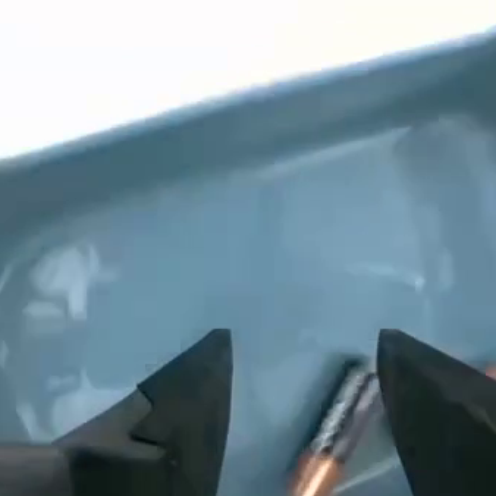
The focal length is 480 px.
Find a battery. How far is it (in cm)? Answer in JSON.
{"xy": [357, 402], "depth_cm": 15.9}
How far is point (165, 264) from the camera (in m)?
0.149
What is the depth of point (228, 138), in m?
0.136
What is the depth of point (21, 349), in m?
0.138
